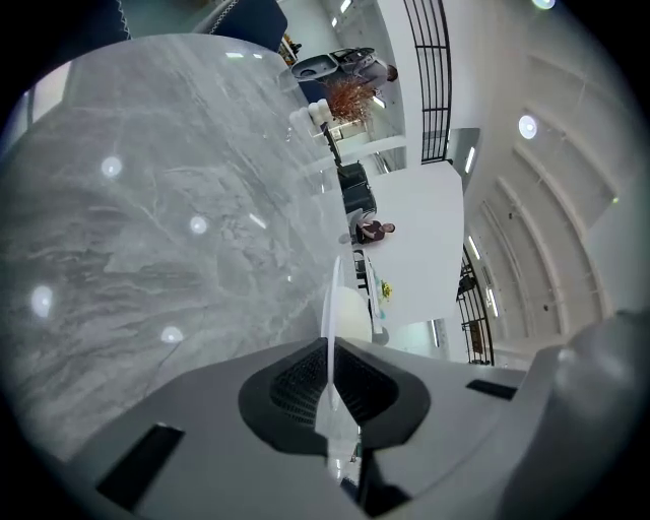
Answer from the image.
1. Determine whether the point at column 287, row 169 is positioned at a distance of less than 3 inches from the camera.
no
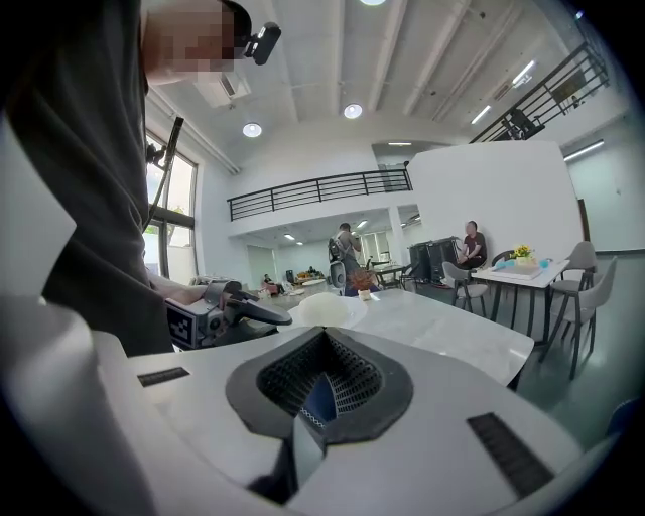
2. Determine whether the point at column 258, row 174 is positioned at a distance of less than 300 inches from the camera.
yes
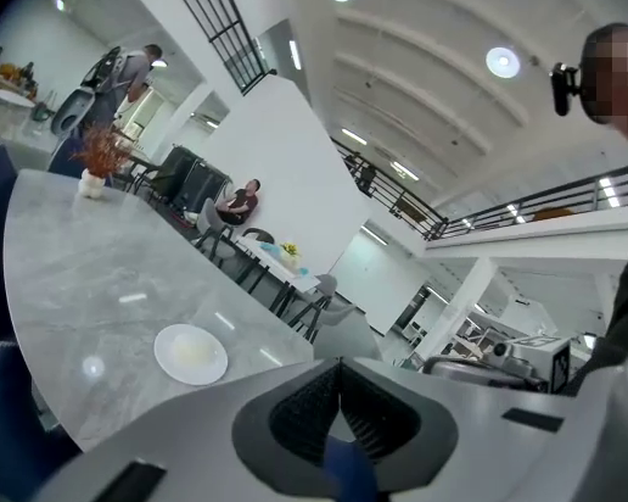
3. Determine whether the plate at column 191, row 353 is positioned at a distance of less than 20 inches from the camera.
yes
